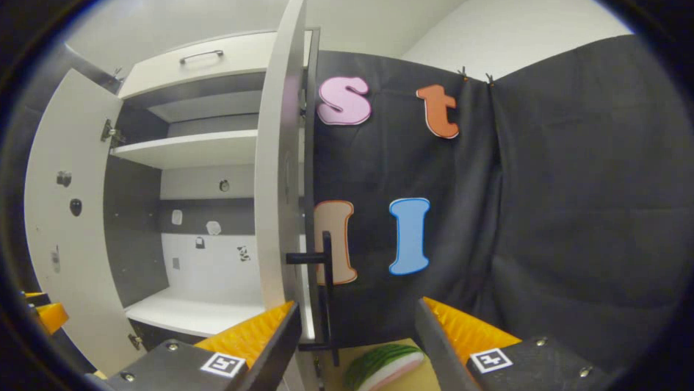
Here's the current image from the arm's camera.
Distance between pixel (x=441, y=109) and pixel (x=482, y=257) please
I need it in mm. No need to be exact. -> 667
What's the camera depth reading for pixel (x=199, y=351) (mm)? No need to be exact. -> 62
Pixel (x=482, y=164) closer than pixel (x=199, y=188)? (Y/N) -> N
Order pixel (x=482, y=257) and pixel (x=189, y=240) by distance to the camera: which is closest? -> pixel (x=189, y=240)
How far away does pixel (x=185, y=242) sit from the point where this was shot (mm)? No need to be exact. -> 614
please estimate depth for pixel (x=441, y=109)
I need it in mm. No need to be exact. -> 802
